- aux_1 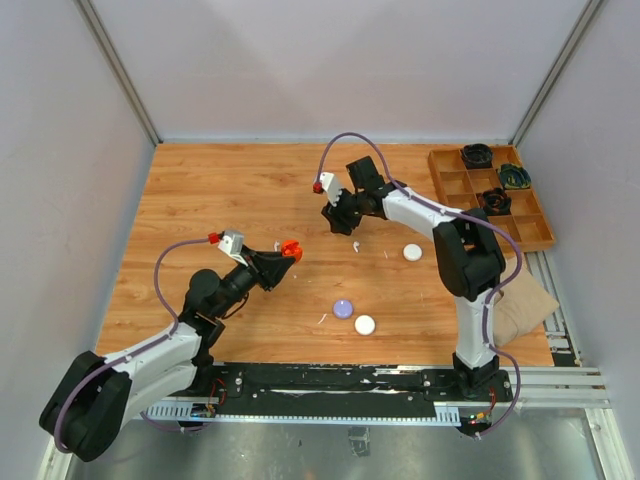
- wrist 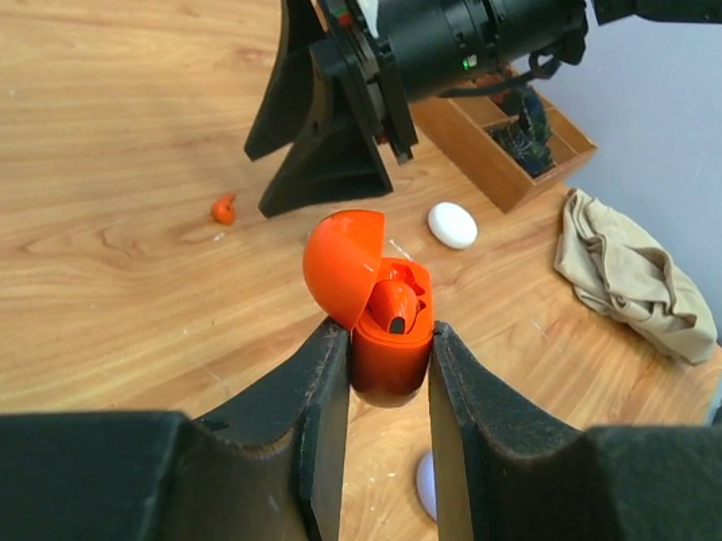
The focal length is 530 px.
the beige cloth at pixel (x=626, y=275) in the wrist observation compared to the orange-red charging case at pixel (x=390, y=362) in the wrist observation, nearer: orange-red charging case
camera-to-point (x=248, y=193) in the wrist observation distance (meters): 0.404
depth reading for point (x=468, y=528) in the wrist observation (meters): 0.065
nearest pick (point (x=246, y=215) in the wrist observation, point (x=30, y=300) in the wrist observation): point (x=30, y=300) in the wrist observation
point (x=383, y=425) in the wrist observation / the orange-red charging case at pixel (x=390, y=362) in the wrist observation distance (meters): 0.218
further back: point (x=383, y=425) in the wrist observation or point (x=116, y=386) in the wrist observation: point (x=383, y=425) in the wrist observation
